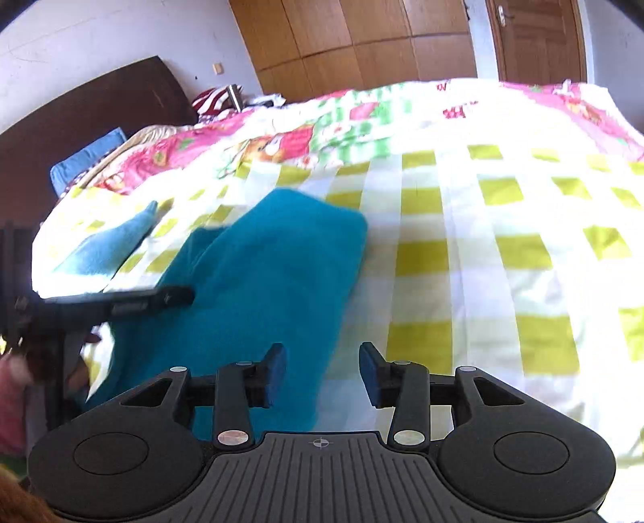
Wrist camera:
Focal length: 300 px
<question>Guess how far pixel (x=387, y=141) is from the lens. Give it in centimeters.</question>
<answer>49.6</answer>
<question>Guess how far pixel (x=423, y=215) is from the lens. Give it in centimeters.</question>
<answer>34.8</answer>
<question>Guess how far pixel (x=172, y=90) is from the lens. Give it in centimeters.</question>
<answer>120.7</answer>
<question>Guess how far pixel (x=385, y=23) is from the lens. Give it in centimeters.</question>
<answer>144.4</answer>
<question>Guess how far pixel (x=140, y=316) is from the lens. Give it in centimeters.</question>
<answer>19.4</answer>
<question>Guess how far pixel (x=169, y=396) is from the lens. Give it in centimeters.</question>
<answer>6.9</answer>
